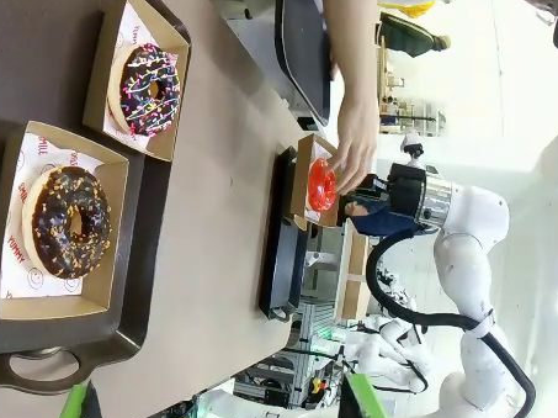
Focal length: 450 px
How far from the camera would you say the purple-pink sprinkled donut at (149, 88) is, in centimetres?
41.5 cm

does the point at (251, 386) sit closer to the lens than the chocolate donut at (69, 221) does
no

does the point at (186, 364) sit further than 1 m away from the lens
no

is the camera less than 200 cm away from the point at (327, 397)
no

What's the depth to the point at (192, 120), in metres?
0.615 m

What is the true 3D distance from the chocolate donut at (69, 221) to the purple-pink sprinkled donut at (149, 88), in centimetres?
16.3 cm

